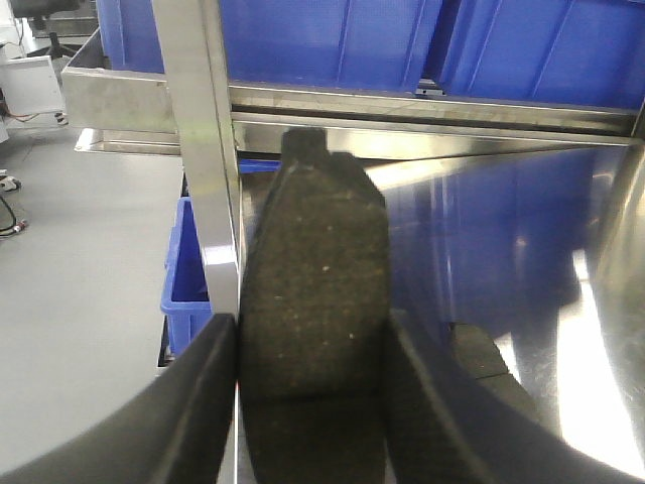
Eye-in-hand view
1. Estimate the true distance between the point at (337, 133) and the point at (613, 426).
Approx. 414 mm
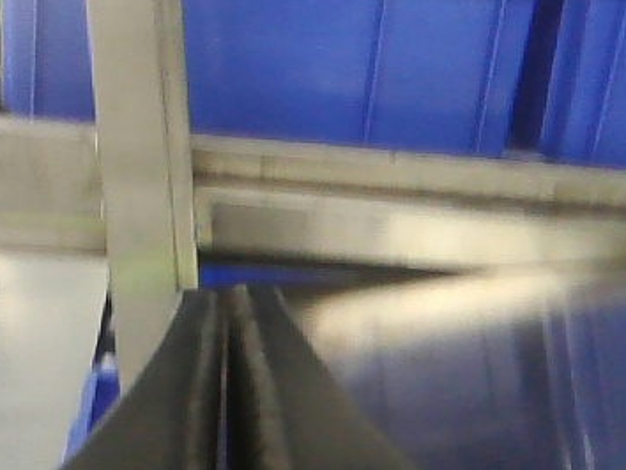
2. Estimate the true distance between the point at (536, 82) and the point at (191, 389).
Approx. 735 mm
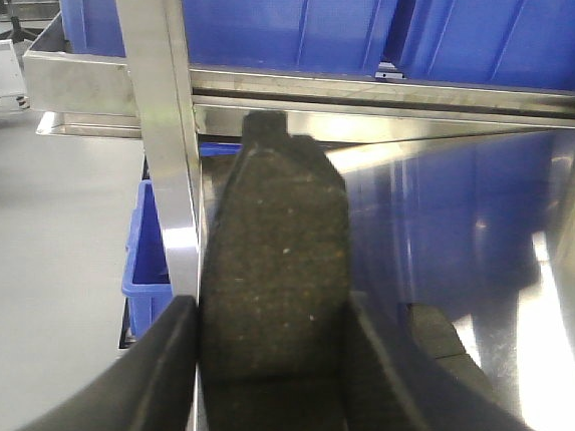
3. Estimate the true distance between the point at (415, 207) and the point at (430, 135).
Approx. 170 mm
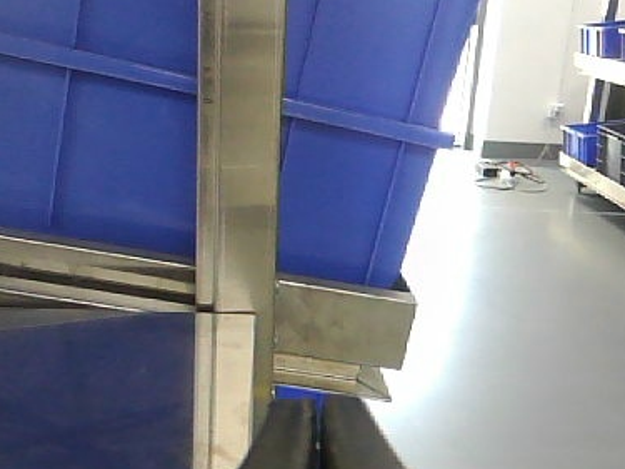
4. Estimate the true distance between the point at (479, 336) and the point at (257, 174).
Approx. 2045 mm
